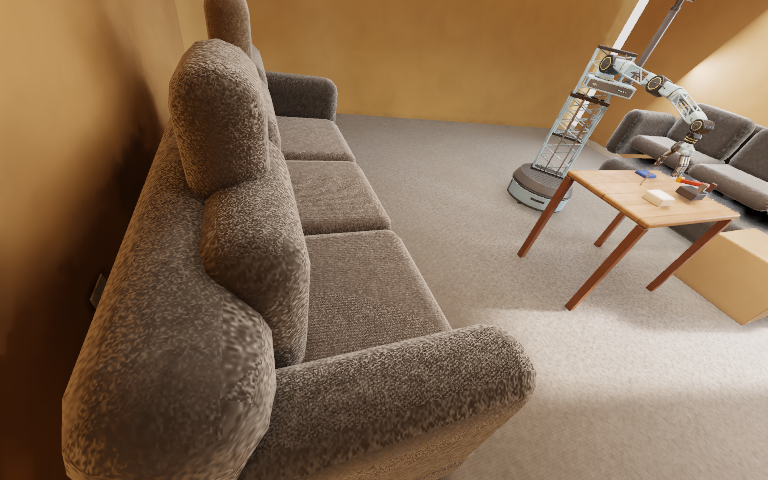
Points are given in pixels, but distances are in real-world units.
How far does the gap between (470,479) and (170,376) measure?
1.37 metres

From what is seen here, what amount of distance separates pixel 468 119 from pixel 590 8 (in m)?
2.24

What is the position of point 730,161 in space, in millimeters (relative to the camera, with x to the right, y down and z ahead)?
(3817, -865, 3397)

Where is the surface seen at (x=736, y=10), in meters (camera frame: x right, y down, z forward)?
(4.182, -2.723, 3.658)

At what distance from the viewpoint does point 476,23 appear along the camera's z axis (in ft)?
13.59

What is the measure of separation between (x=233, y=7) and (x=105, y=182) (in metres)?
0.89

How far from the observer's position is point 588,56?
16.615ft

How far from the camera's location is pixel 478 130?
16.090ft

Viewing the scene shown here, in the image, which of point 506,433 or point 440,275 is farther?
point 440,275

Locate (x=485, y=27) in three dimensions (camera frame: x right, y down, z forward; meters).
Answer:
(1.388, -2.905, 4.216)

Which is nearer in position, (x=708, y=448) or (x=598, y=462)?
(x=598, y=462)

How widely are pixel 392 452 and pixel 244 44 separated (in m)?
1.65

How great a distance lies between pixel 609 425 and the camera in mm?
1578

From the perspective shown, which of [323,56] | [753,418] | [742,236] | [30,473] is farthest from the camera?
[323,56]

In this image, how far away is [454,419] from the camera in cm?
61.9

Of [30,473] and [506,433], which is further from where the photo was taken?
[506,433]

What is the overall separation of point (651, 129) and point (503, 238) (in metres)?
2.90

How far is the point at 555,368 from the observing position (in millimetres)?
1780

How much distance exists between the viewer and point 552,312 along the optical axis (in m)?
2.12

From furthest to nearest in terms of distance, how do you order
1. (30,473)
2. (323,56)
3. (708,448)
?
(323,56) > (708,448) > (30,473)

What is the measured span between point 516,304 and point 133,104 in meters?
2.54

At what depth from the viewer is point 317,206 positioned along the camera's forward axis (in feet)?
4.57

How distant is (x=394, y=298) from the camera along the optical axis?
3.502 feet
